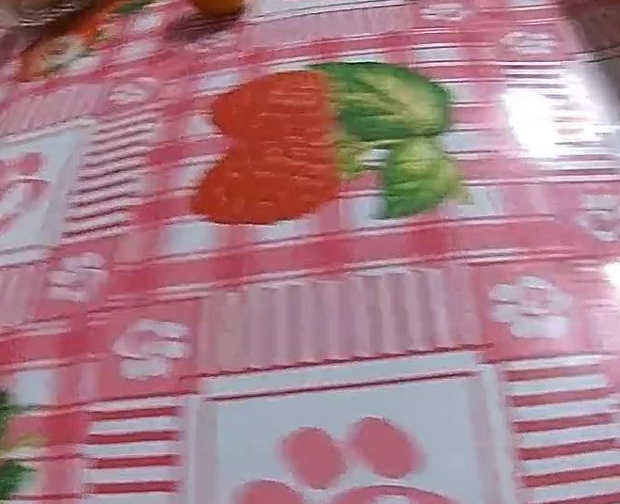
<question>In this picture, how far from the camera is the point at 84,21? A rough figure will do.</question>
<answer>11 inches</answer>
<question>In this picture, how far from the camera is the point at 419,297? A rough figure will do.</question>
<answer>6 inches</answer>
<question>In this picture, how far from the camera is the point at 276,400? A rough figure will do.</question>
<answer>5 inches</answer>
